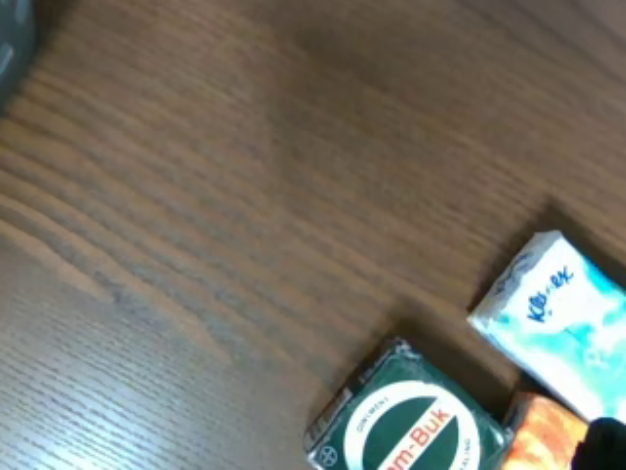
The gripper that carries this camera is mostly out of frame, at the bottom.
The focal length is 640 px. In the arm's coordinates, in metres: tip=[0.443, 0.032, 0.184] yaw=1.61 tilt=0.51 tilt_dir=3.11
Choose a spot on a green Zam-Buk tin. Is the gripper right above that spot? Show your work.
Green Zam-Buk tin: pixel (404, 443)
Where the gripper would land: (242, 330)
Offset right in the image ≈ 0.066 m
Offset up in the image ≈ -0.044 m
Image right, in the arm's axes = (cos(yaw), sin(yaw)) = (cos(1.61), sin(1.61)) = (-0.039, 0.999)
Image up, in the arm's axes = (-sin(yaw), cos(yaw)) = (-0.999, -0.039)
Move = offset right * image right + offset up * image up = 0.066 * (-0.039, 0.999) + (-0.044) * (-0.999, -0.039) = (0.041, 0.068) m
Target = tip + move = (0.443, 0.032) + (0.041, 0.068) = (0.484, 0.100) m
Length of the move = sqrt(0.041^2 + 0.068^2) = 0.079 m
Lined up (within 0.02 m)? 0.079 >= 0.02, so no
